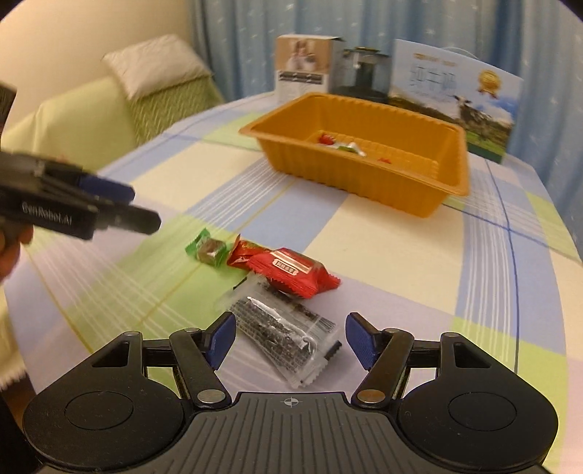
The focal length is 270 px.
Query: Need the closer of the green cushion at pixel (155, 112) and the orange tray to the camera.
A) the green cushion
B) the orange tray
Result: B
Query: I need the width of the small red candy at pixel (294, 274).
Result: 2.8 centimetres
Query: Compute the depth of the small red candy at pixel (294, 274) in camera coordinates.
A) 17.5 centimetres
B) 8.2 centimetres
C) 12.0 centimetres
Result: A
